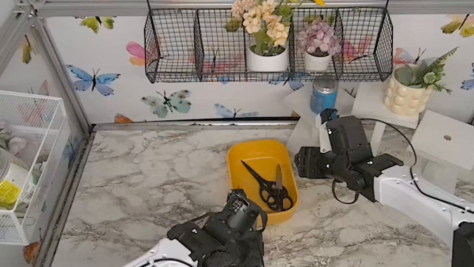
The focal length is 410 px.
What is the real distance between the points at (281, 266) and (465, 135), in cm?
55.2
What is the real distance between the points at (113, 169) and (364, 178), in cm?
74.4
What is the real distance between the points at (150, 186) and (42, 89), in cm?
37.1
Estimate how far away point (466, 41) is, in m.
1.048
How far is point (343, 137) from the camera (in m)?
0.745
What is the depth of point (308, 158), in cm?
84.7
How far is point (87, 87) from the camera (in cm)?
116.9
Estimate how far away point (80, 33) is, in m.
1.030
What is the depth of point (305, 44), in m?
0.923
